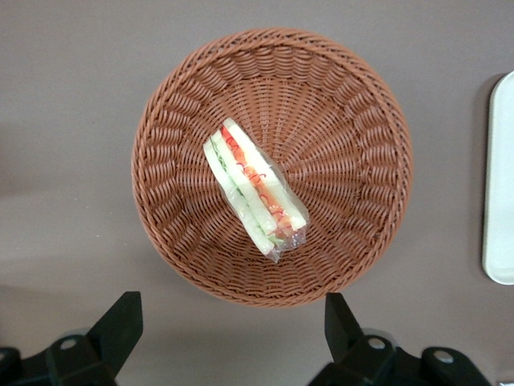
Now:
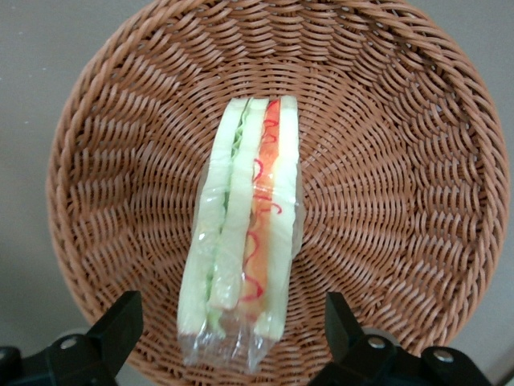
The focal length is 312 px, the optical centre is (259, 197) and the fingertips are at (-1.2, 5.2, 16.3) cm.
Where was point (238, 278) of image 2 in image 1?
[269, 216]
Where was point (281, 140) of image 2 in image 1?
[239, 144]
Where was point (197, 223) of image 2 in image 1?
[235, 211]
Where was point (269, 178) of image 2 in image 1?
[249, 166]
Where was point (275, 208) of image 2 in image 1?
[262, 176]
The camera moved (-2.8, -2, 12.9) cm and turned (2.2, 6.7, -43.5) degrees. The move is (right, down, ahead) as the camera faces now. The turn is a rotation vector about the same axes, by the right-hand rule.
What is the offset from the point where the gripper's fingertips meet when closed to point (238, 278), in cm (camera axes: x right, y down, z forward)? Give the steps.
Match in image 1: (269, 216)
Lens distortion: small
With the camera's turn undone = (269, 216) rotated by (-2.2, -6.7, 43.5) degrees = (215, 215)
Shift in y = 215 - 278 = -63 px
Pixels from centre = 215 - 197 = 18 px
Depth = (focal length · move down - pixels from centre · move ahead) / shift = (312 · (-2) - 18 · 12.9) / (-63) = (-624 - 232.2) / (-63) = -856.2 / (-63) = 13.6 cm
Right of the camera = (x - centre x) · depth / focal length = (238 - 259) · 13.6 / 312 = -0.9 cm
Down from the camera = (y - centre y) · depth / focal length = (278 - 197) · 13.6 / 312 = 3.5 cm
Offset = (right, down, depth) - fingertips = (-0.9, 3.5, 13.6) - (-1.2, 5.2, 16.3) = (0.3, -1.7, -2.7) cm
If I closed now, would that point be between the fingertips? no
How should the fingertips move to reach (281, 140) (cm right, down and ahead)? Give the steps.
Match in image 1: (239, 144)
Lens distortion: small
With the camera's turn undone = (239, 144) rotated by (-2.2, -6.7, 43.5) degrees = (244, 142)
Shift in x = 244 - 281 = -37 px
Pixels from centre = 244 - 259 = -15 px
Depth = (focal length · move right - pixels from centre · move ahead) / shift = (312 · (-2.8) - (-15) · 12.9) / (-37) = (-873.6 - (-193.5)) / (-37) = -680.1 / (-37) = 18.4 cm
Right of the camera = (x - centre x) · depth / focal length = (281 - 259) · 18.4 / 312 = 1.3 cm
Down from the camera = (y - centre y) · depth / focal length = (140 - 197) · 18.4 / 312 = -3.4 cm
Offset = (right, down, depth) - fingertips = (1.3, -3.4, 18.4) - (-1.2, 5.2, 16.3) = (2.5, -8.6, 2.1) cm
If I closed now, would that point be between the fingertips? no
